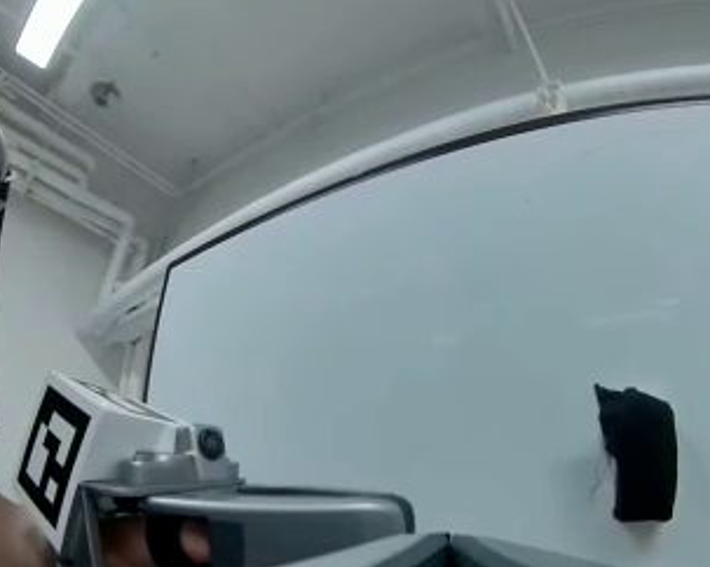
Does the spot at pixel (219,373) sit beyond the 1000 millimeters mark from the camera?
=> No.
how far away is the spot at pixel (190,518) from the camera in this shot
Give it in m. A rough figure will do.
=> Roughly 0.12 meters.
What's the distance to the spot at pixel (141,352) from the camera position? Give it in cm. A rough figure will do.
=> Roughly 245 centimeters.
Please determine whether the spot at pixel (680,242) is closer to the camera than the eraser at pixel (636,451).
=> No.
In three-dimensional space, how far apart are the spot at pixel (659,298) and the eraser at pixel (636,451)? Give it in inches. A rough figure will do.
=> Roughly 7 inches.
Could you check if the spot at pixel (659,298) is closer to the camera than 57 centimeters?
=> Yes.
